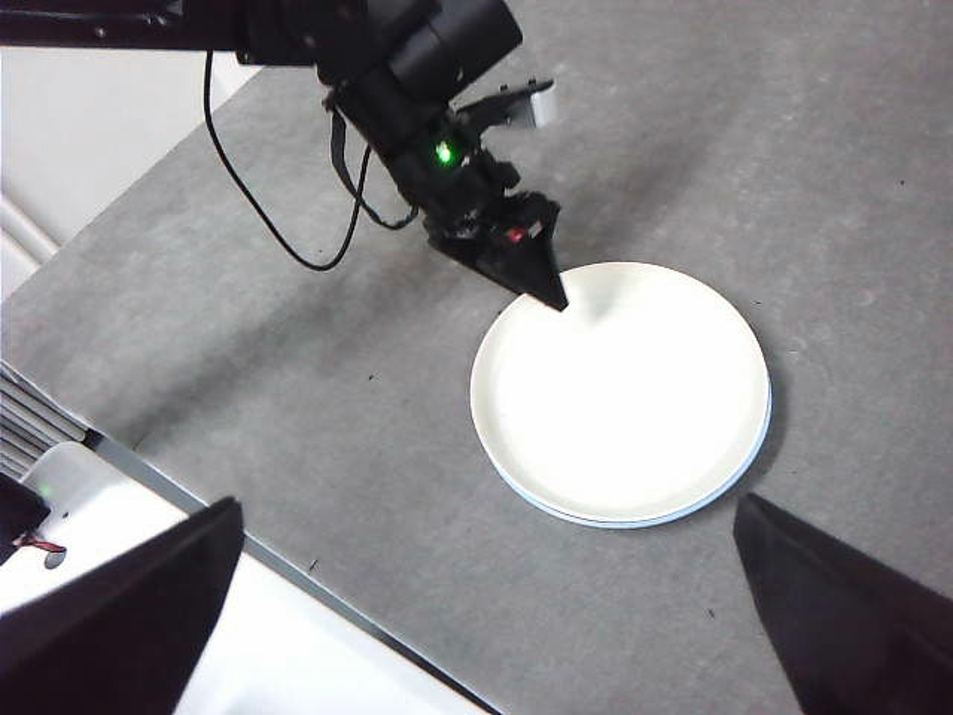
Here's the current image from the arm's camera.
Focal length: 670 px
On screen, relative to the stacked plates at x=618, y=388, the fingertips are lower.
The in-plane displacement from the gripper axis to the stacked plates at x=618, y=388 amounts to 9.5 cm to the right and 12.8 cm down.
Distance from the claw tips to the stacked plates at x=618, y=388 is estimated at 38.1 cm.
